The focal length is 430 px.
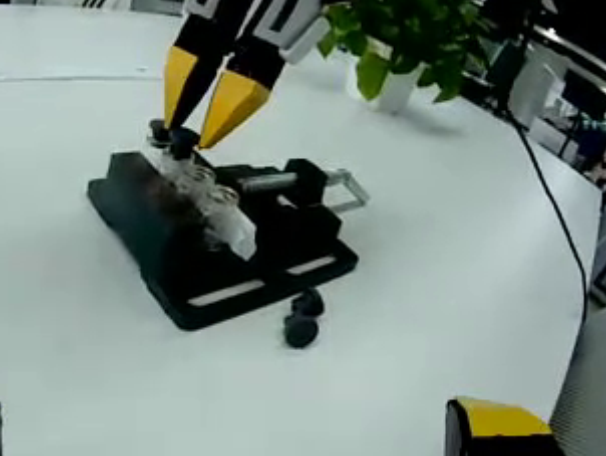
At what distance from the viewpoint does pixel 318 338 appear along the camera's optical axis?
24.4 cm

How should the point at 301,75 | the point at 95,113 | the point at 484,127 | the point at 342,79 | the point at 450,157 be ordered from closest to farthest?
the point at 95,113, the point at 450,157, the point at 301,75, the point at 342,79, the point at 484,127

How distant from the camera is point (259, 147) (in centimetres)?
44.3

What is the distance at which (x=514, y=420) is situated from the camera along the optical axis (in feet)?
0.31

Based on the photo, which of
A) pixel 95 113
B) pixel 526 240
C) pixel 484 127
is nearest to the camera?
pixel 95 113

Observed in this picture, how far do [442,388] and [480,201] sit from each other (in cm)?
40.7

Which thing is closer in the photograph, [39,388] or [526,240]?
[39,388]

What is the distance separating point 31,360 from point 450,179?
582 mm

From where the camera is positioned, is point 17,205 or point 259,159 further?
point 259,159

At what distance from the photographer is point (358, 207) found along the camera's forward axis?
16.31 inches

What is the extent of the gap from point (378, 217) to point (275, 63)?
0.23 m

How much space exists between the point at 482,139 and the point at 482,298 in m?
0.76

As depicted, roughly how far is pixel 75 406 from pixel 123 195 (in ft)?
0.43

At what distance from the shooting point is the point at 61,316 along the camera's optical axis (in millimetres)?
179

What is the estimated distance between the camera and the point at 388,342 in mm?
264

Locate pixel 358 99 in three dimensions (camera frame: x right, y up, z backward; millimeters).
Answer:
(116, 252, -814)

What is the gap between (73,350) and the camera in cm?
16.7

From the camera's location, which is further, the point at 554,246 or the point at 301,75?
the point at 301,75

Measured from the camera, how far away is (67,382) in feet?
0.50

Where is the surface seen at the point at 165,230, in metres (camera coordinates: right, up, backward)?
(-0.070, -0.001, -0.208)

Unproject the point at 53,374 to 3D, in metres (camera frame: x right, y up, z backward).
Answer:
(-0.105, -0.065, -0.152)

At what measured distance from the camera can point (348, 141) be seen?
0.57 meters

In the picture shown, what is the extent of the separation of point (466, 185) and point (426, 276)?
0.32m
